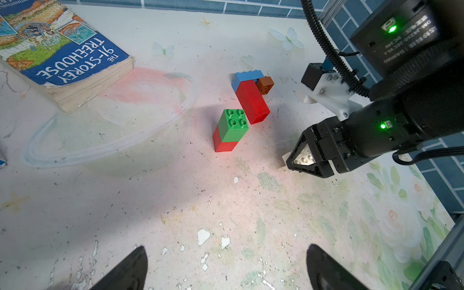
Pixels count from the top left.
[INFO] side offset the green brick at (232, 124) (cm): 0.8 to the right
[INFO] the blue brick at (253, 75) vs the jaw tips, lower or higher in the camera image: higher
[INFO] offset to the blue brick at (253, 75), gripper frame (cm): 5.7 to the right, then 7.4 up, then 31.4 forward
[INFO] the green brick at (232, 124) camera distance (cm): 23.1
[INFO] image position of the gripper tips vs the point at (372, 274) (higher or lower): higher
